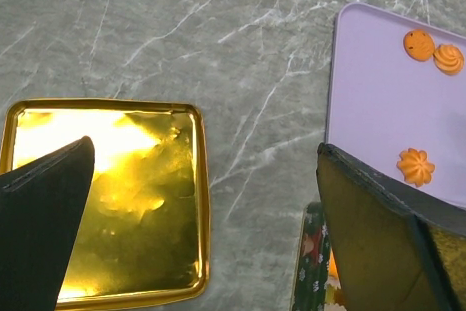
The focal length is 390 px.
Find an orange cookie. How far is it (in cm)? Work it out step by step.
Location: (417, 41)
Opposite edges: (407, 33), (430, 56)
Span in the image = sqrt((430 - 407)^2 + (56 - 33)^2) = 33 px
Real span: about 4.1 cm
Distance from the camera = focal length * real span / span in the image = 390 * 4.1 / 33 = 48.5 cm
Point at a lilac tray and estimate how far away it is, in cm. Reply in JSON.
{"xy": [393, 103], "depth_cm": 45.9}
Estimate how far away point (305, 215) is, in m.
0.39
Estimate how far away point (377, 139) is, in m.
0.44
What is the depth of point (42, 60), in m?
0.37
